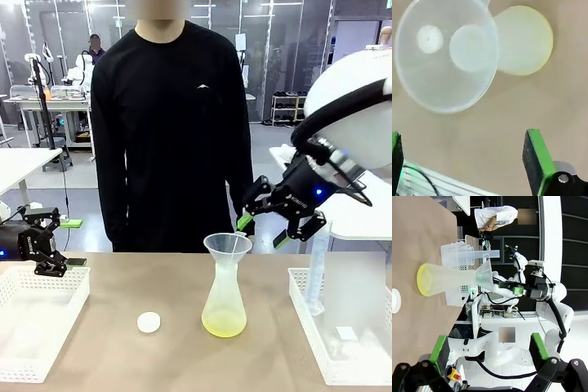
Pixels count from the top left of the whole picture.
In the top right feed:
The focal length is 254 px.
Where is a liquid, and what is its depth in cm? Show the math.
Location: (530, 41)
Endpoints: (521, 6), (527, 75)
Apparent size = √((527 − 521)² + (75 − 6)²) = 69 px
Actual size ≈ 10.4 cm
Distance from the camera = focal length × actual size ÷ apparent size = 254 × 10.4 ÷ 69 = 38.3 cm
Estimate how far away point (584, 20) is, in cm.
32.4
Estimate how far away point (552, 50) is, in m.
0.358
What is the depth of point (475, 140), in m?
0.458
